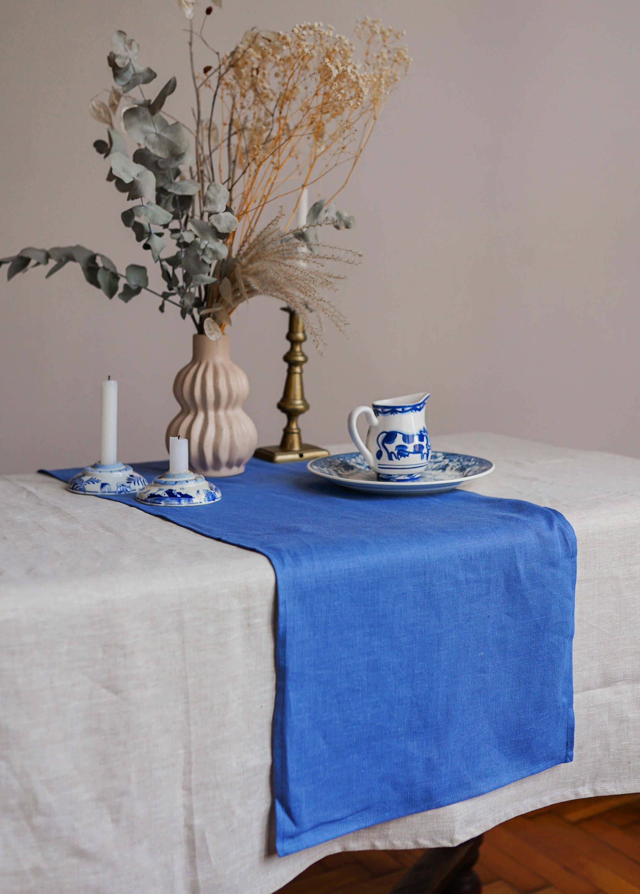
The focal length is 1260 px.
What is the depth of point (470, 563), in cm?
139.1
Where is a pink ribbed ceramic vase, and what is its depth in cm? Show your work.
Pixel: (213, 410)
Edges: (204, 335), (220, 475)
Apparent size = √((220 − 204)² + (475 − 335)²) = 141 px
Real size ≈ 19.5 cm
Depth = focal length × real size ÷ apparent size = 1260 × 19.5 ÷ 141 = 174.3 cm
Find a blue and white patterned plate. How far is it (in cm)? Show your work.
Pixel: (427, 481)
Edges: (309, 470), (493, 468)
Apparent size = √((493 − 309)² + (470 − 468)²) = 184 px
Real size ≈ 24.8 cm
Depth = focal length × real size ÷ apparent size = 1260 × 24.8 ÷ 184 = 169.8 cm
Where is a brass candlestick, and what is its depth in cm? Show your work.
Pixel: (293, 402)
Edges: (289, 461), (294, 311)
Apparent size = √((294 − 289)² + (461 − 311)²) = 150 px
Real size ≈ 22.7 cm
Depth = focal length × real size ÷ apparent size = 1260 × 22.7 ÷ 150 = 190.7 cm
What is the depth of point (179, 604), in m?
1.266
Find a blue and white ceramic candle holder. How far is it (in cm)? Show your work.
Pixel: (108, 462)
Edges: (105, 495), (110, 376)
Apparent size = √((110 − 105)² + (495 − 376)²) = 119 px
Real size ≈ 15.6 cm
Depth = focal length × real size ÷ apparent size = 1260 × 15.6 ÷ 119 = 165.2 cm
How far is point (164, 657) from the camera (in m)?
1.262
